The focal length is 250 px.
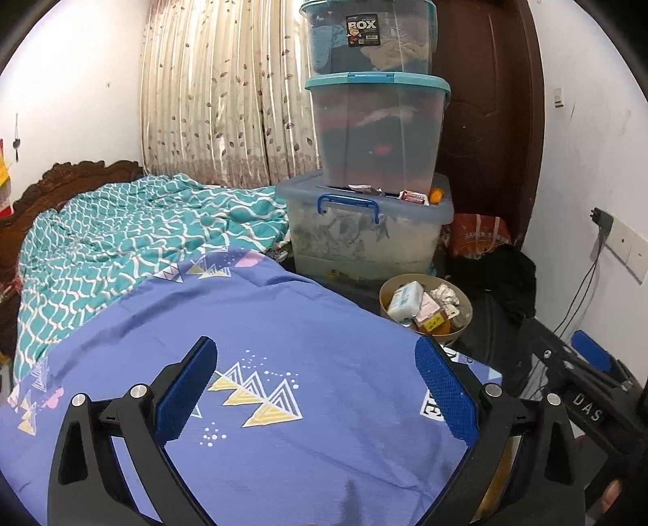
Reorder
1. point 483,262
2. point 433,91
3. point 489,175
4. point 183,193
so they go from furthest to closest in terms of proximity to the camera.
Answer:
1. point 183,193
2. point 489,175
3. point 483,262
4. point 433,91

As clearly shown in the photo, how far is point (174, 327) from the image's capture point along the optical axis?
0.42 meters

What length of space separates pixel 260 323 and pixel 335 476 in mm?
292

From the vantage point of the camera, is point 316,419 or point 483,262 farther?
point 483,262

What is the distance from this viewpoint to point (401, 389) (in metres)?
0.31

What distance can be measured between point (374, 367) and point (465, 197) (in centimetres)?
123.6

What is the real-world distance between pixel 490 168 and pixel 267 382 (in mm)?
1432

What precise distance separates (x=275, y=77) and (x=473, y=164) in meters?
1.17

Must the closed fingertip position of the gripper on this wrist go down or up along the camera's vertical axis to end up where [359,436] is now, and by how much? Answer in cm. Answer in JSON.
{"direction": "down", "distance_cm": 16.5}

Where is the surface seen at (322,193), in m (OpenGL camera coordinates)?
(0.011, 0.184, -0.564)

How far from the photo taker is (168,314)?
0.45m

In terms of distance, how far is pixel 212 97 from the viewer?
1.22m

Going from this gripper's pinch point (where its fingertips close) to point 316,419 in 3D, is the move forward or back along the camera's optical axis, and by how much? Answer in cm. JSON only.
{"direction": "forward", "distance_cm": 14.4}

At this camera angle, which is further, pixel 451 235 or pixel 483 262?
pixel 451 235

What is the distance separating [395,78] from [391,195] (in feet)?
0.98

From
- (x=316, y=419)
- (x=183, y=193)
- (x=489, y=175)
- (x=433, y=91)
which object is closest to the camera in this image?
(x=316, y=419)

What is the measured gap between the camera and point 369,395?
303mm

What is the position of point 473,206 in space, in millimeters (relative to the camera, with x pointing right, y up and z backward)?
(872, 363, -1159)

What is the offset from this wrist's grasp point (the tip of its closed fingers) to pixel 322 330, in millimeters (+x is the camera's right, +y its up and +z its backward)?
(9, -66, -286)

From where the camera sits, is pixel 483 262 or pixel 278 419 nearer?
pixel 278 419

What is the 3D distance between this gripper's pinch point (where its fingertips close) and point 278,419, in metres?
0.22

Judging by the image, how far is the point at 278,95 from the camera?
1081 mm

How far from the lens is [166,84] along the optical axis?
1.28m

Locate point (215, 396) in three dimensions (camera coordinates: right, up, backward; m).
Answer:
(-0.145, -0.177, -0.299)

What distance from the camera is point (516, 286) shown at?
0.76 metres

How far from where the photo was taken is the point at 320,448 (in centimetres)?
24.0

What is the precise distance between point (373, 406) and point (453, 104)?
1451 millimetres
